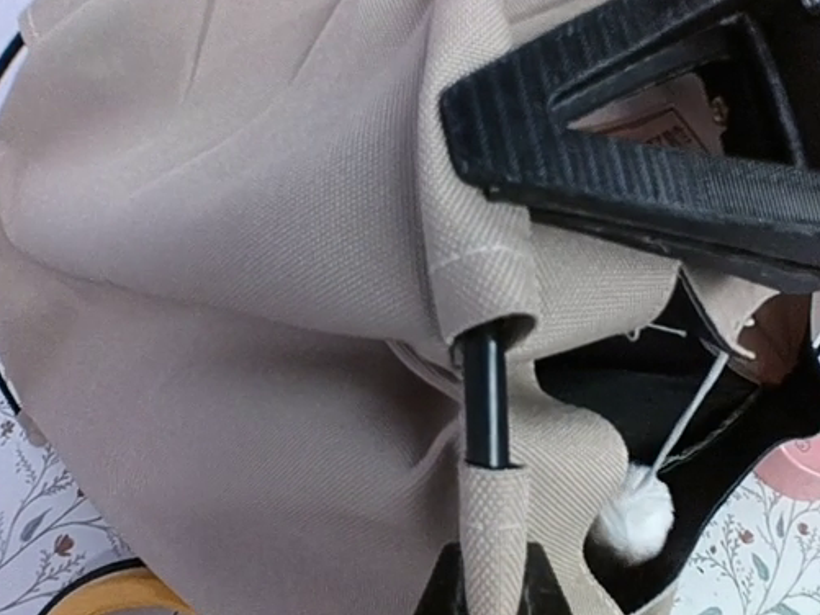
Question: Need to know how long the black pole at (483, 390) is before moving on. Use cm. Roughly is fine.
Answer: approx. 2 centimeters

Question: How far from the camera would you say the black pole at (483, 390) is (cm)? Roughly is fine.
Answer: approx. 7 centimeters

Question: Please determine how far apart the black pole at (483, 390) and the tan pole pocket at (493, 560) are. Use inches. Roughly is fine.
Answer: approx. 1 inch

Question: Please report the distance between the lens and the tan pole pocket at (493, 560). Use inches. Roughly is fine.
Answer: approx. 3 inches

